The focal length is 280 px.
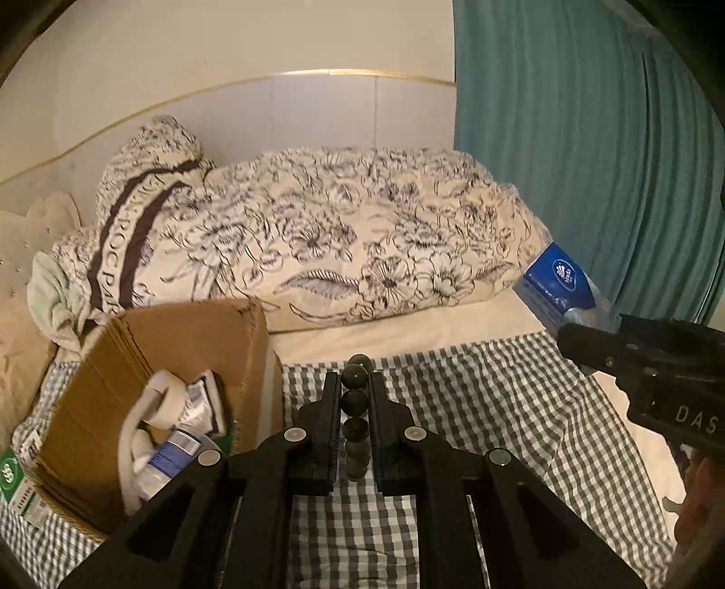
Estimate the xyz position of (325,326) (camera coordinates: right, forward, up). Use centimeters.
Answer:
(-4.5, 47.3, -2.7)

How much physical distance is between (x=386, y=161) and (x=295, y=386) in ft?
1.876

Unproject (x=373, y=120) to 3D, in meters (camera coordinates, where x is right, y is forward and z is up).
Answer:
(0.087, 0.909, 0.746)

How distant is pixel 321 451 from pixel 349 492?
0.245m

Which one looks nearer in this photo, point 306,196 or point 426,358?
point 426,358

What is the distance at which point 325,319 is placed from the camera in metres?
0.458

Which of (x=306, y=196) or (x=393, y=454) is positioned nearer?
(x=393, y=454)

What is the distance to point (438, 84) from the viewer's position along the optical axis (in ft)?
2.651

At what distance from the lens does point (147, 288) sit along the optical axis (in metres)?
0.374

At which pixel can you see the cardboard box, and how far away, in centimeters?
(192, 336), 30.9 centimeters

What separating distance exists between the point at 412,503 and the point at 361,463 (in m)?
0.206

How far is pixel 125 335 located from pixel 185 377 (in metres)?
0.110

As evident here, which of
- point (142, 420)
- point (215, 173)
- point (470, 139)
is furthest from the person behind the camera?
point (470, 139)

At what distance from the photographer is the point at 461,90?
0.845m

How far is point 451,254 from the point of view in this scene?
1.596ft

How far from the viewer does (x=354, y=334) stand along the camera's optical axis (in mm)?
473

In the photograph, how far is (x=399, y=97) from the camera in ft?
2.787

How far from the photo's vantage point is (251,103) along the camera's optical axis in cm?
82.0
